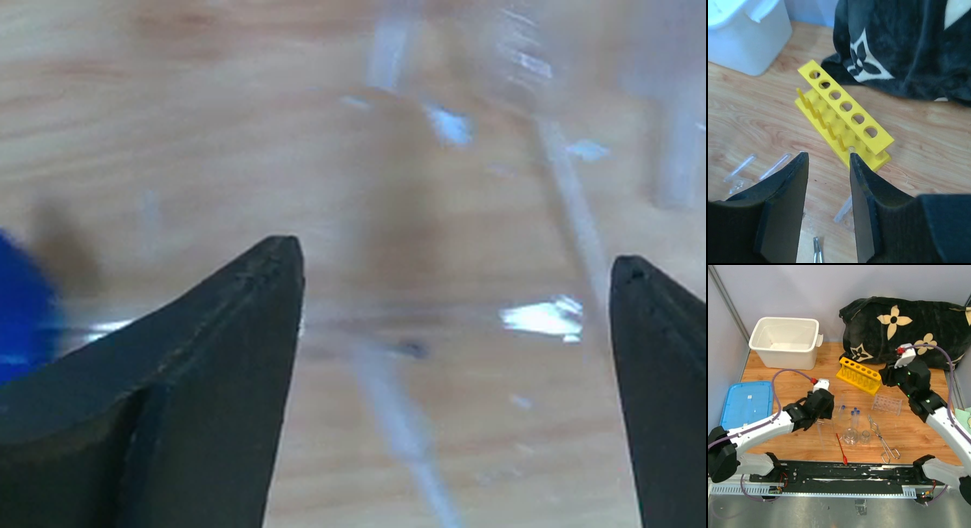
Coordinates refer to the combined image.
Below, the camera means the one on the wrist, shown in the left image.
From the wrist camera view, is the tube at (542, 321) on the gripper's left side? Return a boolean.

false

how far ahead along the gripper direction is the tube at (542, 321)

around 4.7 centimetres

